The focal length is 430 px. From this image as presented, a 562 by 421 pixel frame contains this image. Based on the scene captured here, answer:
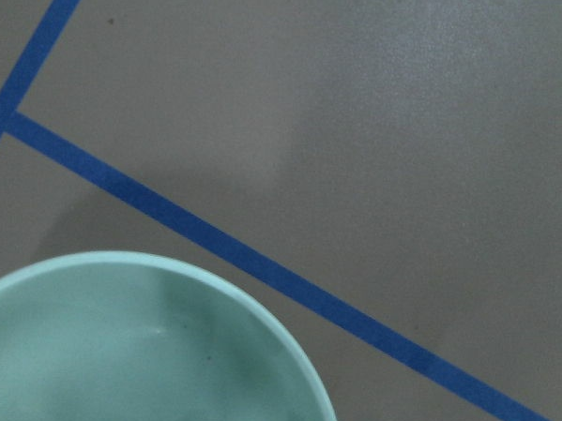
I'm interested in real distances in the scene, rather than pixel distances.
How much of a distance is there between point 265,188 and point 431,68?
8.4 cm

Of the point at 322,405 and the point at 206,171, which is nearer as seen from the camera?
the point at 322,405

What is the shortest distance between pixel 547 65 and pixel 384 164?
0.078 meters

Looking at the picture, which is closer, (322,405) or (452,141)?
(322,405)

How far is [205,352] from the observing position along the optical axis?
0.173 metres

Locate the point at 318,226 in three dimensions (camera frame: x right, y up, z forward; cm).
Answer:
(1.5, -0.7, 17.8)

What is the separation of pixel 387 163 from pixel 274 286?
2.70 inches

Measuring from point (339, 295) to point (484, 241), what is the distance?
0.208ft

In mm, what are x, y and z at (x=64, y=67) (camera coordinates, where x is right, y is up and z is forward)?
(-89, 59, 177)

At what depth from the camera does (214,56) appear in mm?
176

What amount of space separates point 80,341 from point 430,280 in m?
0.140

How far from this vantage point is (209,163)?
0.582ft

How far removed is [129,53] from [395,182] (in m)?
0.121

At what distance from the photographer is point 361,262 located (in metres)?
0.178

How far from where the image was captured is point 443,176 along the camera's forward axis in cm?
17.7

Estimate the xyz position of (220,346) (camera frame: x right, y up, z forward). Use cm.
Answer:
(-2.4, -5.3, 17.0)

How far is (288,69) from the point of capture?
176 millimetres

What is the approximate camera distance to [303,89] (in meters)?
0.177

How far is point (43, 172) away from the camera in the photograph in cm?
17.8

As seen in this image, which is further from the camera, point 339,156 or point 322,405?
point 339,156

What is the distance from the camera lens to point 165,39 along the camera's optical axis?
0.578 ft
